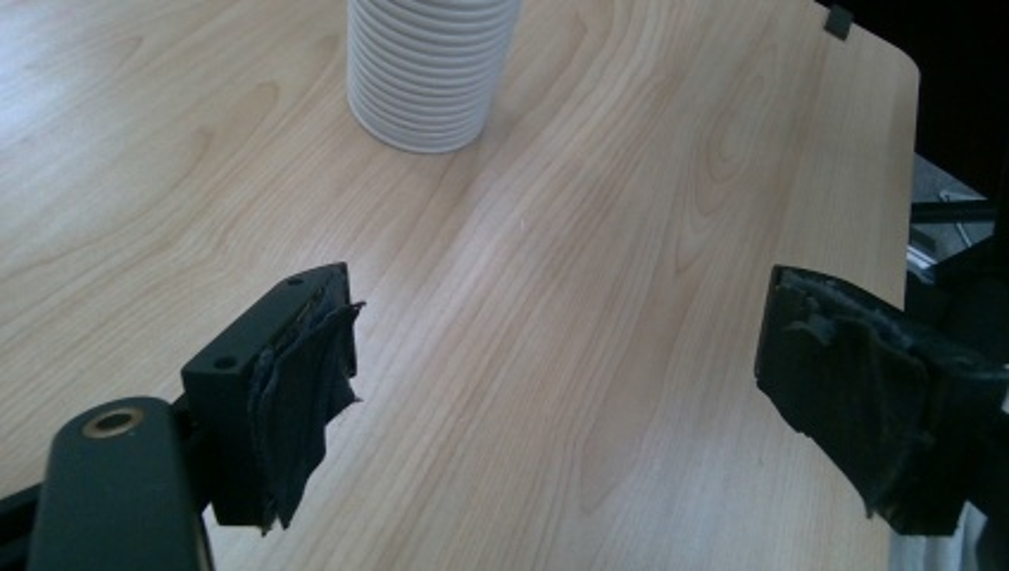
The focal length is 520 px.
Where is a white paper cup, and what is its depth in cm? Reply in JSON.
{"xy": [429, 46], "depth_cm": 20.5}
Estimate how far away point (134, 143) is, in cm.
22.1
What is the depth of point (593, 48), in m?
0.333
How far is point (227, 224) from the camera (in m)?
0.214
